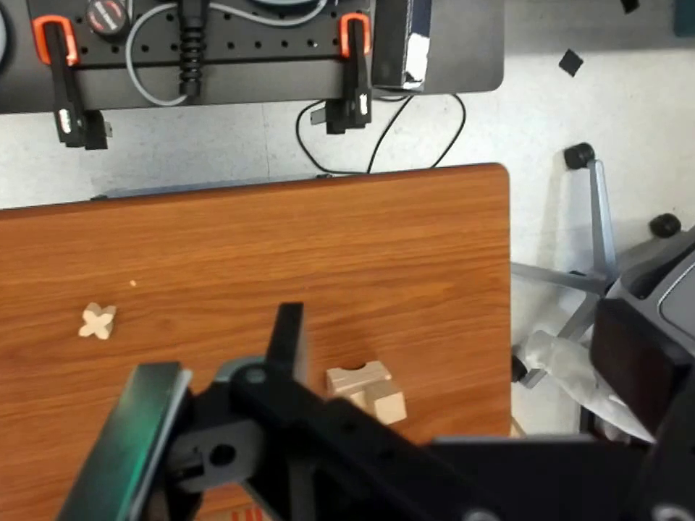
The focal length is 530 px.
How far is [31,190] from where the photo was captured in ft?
3.768

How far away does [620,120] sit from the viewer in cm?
147.3

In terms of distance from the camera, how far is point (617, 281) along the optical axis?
1.253 metres

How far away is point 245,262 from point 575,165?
1.171 m

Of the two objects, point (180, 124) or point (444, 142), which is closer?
point (180, 124)

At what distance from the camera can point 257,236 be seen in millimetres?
530

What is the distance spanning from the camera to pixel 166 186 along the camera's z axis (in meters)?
1.203

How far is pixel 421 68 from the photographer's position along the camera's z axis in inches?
20.92

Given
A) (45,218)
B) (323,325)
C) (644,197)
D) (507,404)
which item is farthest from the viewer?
(644,197)

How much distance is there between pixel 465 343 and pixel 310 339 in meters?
0.188

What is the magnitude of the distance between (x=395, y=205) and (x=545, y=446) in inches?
18.62

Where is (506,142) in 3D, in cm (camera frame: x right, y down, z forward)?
(42.2, -31.5, 140.1)

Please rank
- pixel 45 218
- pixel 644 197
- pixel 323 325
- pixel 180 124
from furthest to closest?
pixel 644 197
pixel 180 124
pixel 323 325
pixel 45 218

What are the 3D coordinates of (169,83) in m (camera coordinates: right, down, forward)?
(-0.161, -0.161, 0.487)

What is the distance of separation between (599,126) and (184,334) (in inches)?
52.82

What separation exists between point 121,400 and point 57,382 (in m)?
0.482

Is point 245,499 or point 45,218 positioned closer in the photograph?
point 45,218

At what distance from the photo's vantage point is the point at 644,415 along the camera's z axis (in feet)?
0.431

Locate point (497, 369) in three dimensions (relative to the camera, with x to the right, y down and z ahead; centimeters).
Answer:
(18.5, 13.4, 64.8)

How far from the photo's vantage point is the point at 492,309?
625 mm

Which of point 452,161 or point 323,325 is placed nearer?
point 323,325

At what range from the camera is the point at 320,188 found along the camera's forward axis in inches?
21.04

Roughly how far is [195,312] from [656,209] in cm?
150.1
